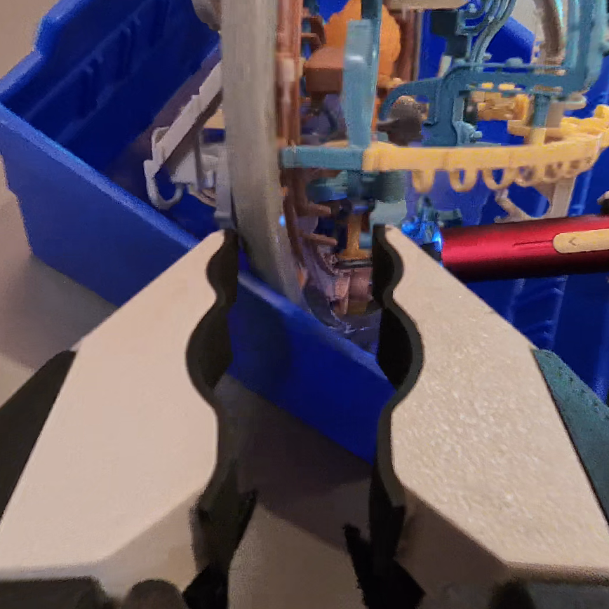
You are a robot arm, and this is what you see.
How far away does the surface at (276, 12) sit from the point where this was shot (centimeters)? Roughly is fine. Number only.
12

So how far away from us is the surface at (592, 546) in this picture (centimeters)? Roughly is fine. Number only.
6

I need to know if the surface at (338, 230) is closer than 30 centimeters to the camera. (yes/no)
Yes

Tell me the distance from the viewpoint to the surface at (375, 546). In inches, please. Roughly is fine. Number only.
10

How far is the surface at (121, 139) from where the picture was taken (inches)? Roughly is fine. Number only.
10

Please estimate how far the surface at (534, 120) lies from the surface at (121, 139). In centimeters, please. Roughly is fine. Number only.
17

